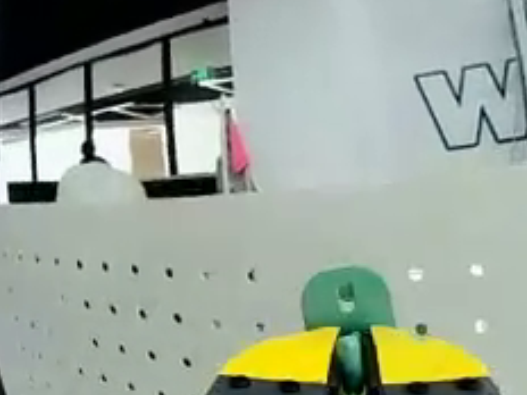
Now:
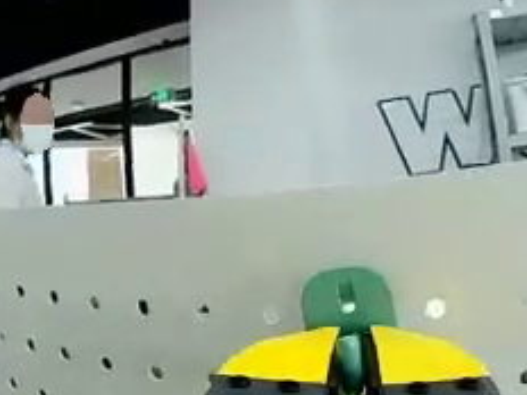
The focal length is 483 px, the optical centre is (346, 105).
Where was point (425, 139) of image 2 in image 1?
[462, 112]
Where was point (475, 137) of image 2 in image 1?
[511, 110]
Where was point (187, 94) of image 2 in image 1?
[227, 72]
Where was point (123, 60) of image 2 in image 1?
[163, 40]
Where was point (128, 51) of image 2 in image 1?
[167, 32]
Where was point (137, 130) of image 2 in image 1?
[179, 108]
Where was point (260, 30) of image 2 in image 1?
[297, 9]
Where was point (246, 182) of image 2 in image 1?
[288, 160]
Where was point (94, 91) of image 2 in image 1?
[134, 73]
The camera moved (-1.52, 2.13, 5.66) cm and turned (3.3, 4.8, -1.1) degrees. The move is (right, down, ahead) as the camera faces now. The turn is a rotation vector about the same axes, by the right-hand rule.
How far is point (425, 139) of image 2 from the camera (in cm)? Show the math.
In image 1: (462, 112)
Lens distortion: small
Corrected for the turn = (462, 112) rotated by (-3.3, -4.8, 1.1) degrees = (420, 141)
Parallax in x = 420 - 425 = -5 px, too small to triangulate
Depth by eye ≈ 260.8 cm
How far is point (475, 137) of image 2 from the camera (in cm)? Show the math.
In image 1: (511, 110)
Lens distortion: too large to triangulate
Depth by eye ≈ 254.6 cm
